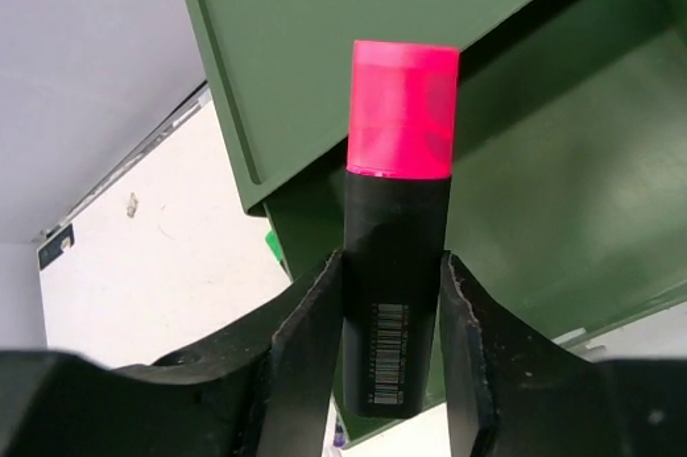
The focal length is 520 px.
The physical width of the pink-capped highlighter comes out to 2.6 cm.
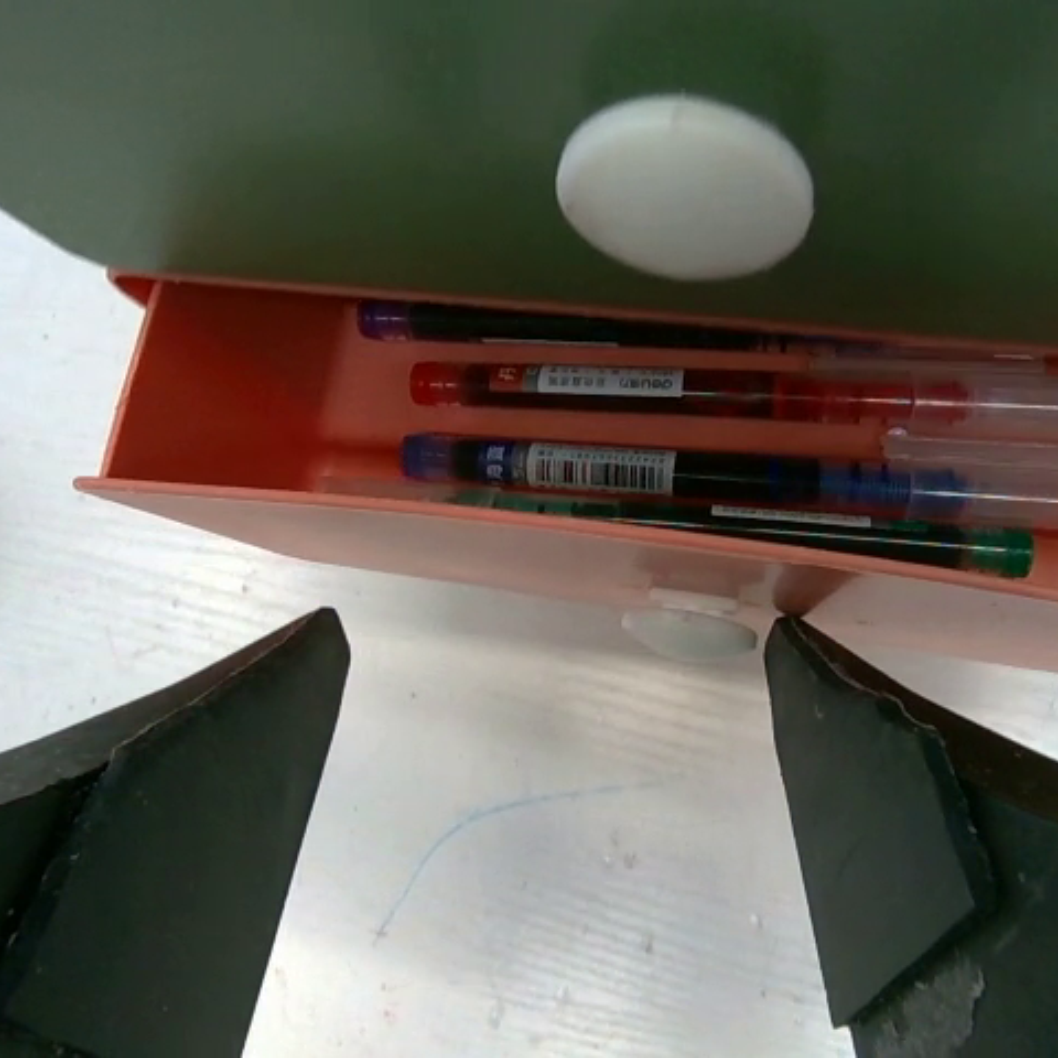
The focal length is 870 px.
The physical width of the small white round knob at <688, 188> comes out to 2.1 cm.
